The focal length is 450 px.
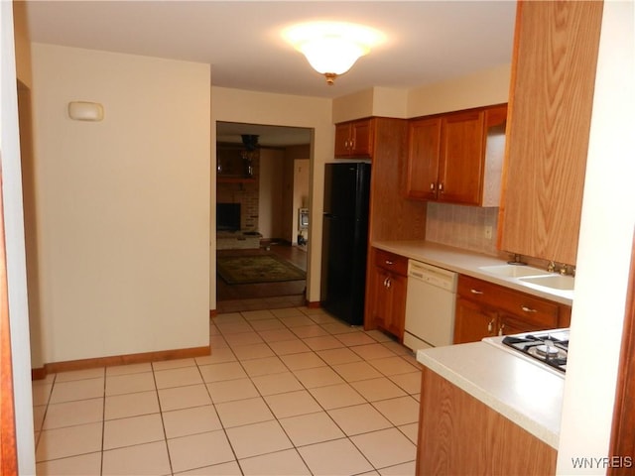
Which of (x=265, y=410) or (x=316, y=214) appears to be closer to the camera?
(x=265, y=410)

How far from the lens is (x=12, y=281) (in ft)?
2.22

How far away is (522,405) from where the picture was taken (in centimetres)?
126

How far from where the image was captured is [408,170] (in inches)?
174

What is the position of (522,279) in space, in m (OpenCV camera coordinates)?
(1.38, 0.28, 3.04)

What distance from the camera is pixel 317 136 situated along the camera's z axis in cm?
496

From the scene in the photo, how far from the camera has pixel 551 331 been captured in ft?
6.25

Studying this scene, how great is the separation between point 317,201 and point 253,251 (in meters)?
4.33

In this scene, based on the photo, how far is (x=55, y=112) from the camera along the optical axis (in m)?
3.15

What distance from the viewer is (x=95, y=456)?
93.8 inches

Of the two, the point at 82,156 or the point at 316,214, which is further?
the point at 316,214

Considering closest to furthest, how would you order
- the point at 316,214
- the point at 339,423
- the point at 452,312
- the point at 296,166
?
the point at 339,423
the point at 452,312
the point at 316,214
the point at 296,166

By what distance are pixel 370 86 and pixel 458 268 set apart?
6.27 feet

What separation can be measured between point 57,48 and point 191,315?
218 centimetres

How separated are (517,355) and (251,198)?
9.25m

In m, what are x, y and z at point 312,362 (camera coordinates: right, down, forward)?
(-0.04, 1.02, 3.69)

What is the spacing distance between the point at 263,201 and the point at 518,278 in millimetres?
8100

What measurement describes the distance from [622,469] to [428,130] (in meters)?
3.54

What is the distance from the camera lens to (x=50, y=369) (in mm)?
3328

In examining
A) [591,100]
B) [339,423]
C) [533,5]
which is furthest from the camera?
[339,423]

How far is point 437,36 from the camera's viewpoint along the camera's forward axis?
8.69ft

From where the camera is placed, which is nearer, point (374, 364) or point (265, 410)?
point (265, 410)

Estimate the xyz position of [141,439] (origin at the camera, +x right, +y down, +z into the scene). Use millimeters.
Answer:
(-992, 1137, 2547)
